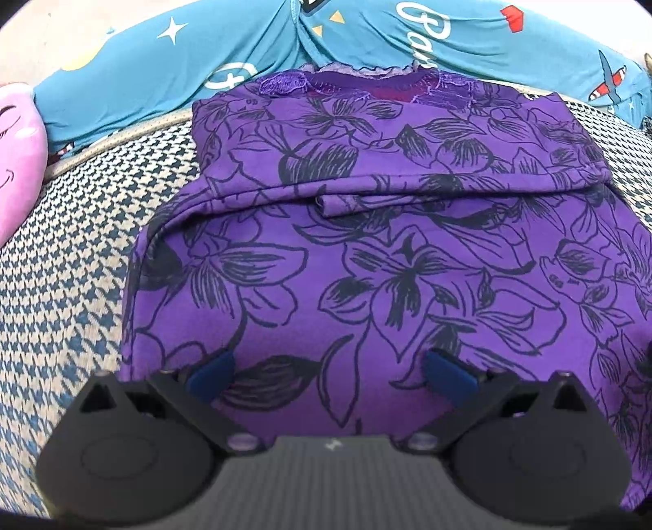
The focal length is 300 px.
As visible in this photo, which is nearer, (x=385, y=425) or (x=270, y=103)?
(x=385, y=425)

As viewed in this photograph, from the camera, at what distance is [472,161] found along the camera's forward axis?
214 millimetres

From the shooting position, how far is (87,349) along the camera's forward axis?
0.521ft

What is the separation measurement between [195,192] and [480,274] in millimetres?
193

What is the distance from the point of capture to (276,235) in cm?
19.3

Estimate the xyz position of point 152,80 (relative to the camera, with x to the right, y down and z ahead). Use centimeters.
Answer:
(-26.2, -29.1, 31.2)

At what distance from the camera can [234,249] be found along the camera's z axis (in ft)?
0.60

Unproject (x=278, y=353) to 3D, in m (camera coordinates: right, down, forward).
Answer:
(-0.029, 0.038, 0.156)

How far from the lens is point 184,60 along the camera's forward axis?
0.999ft

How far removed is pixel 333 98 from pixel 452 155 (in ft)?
0.42

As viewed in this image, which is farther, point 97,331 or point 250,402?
point 97,331

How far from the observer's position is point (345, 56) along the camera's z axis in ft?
1.10

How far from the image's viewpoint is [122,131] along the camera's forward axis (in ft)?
1.08

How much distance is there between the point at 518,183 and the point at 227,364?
0.783ft

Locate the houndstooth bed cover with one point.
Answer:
(61, 265)

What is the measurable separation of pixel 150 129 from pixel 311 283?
0.36m

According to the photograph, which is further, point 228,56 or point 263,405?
point 228,56

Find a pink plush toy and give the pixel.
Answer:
(16, 163)

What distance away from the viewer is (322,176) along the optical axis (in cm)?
19.6
